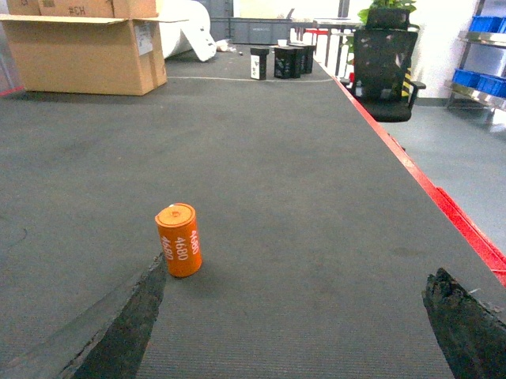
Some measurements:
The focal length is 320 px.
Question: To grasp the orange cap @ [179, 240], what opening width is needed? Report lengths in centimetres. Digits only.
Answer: 4.4

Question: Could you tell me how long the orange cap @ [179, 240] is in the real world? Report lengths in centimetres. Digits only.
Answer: 8.9

